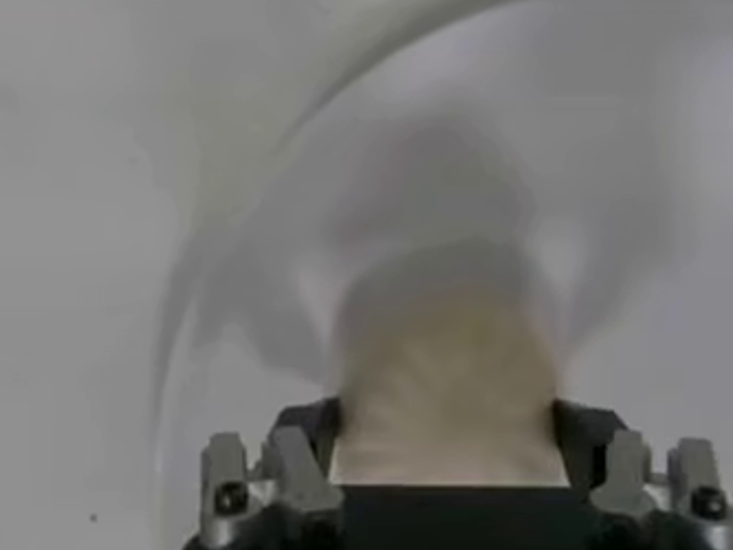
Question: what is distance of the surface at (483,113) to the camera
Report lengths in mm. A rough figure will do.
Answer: 241 millimetres.

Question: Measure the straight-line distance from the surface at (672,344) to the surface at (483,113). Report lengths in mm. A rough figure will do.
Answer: 106 millimetres.

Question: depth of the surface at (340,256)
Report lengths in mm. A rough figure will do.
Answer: 244 millimetres.

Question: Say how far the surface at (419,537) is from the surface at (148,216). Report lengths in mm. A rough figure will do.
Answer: 153 millimetres.

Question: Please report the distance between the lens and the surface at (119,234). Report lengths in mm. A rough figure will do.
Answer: 252 millimetres.

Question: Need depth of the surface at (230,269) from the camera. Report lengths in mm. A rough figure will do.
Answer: 241 millimetres.

